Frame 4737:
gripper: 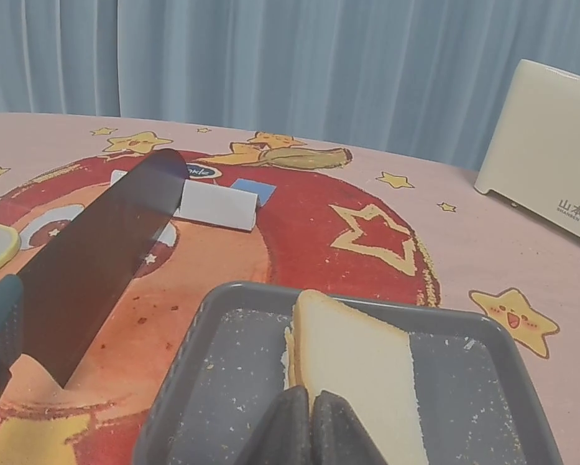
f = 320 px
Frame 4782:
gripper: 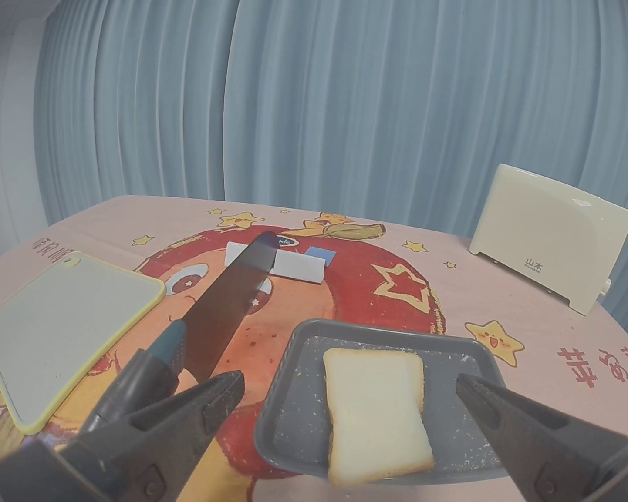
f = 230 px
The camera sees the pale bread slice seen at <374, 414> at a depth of 0.092 m.
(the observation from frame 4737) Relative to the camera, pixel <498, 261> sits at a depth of 0.224 m.
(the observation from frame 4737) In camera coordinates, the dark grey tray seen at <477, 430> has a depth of 0.109 m.
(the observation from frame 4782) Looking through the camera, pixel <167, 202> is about 0.517 m away.
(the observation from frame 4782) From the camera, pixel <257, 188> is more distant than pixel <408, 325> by 0.840 m.
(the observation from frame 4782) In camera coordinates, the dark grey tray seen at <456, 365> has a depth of 0.138 m.
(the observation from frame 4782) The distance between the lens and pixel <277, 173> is 0.972 m.
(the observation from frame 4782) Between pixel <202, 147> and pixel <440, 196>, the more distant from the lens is pixel <202, 147>.
